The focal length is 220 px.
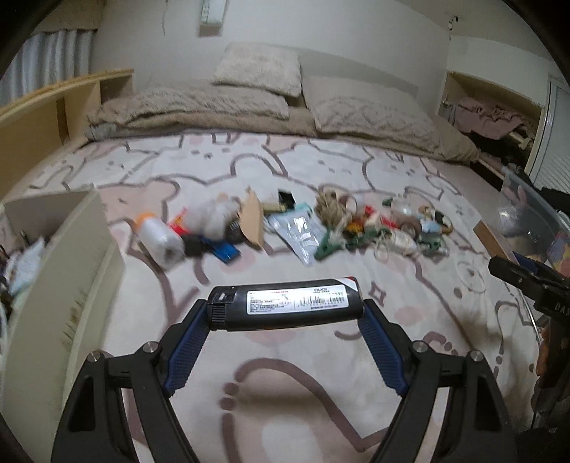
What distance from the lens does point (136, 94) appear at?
561 millimetres

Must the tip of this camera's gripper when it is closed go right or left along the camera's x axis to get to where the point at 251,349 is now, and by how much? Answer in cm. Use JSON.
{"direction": "left", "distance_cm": 2.8}

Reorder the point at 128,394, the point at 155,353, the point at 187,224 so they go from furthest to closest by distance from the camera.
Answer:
the point at 187,224
the point at 128,394
the point at 155,353

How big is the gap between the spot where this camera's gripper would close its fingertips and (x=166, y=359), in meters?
0.079

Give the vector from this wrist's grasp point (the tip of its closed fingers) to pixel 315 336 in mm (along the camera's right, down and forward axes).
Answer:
(33, 55, 69)

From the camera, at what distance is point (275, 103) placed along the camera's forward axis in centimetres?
70.3

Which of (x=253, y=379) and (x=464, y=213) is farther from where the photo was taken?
(x=464, y=213)

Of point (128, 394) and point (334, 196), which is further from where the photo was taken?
point (334, 196)

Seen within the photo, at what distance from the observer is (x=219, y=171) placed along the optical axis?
17.61 inches

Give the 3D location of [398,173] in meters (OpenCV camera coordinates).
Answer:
(0.349, -0.212, 0.570)

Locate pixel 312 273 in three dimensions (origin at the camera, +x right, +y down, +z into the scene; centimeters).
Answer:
(3.7, 3.6, 26.2)

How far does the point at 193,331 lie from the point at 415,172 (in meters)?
0.774

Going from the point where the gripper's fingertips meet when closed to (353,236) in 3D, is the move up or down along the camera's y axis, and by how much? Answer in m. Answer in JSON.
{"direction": "up", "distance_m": 0.046}

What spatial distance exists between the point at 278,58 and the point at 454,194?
0.883m

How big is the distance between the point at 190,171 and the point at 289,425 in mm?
484

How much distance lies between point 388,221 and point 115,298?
433 millimetres

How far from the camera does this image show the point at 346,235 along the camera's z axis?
31.5 centimetres

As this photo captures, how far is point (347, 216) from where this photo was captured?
324 mm

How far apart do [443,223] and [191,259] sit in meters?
0.494

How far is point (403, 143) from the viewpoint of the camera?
77.3cm

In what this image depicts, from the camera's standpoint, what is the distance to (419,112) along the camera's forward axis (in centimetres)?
78.5

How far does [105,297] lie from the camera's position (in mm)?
176

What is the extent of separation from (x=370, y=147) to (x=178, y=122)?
0.709 meters

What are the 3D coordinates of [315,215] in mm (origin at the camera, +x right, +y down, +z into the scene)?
(54, -47, 354)

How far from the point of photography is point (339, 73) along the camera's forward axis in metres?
0.893

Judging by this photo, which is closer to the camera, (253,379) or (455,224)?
(253,379)

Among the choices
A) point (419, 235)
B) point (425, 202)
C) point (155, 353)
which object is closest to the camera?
point (155, 353)
